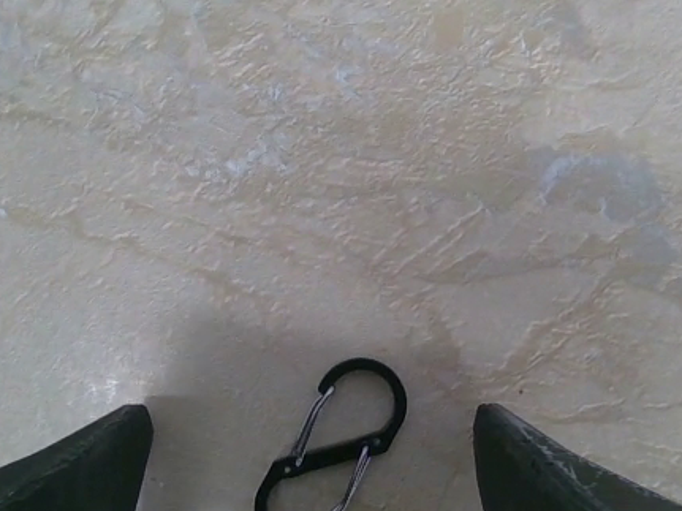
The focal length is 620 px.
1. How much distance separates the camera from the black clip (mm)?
Roughly 151 millimeters
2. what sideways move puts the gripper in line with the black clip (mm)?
15 millimeters to the right
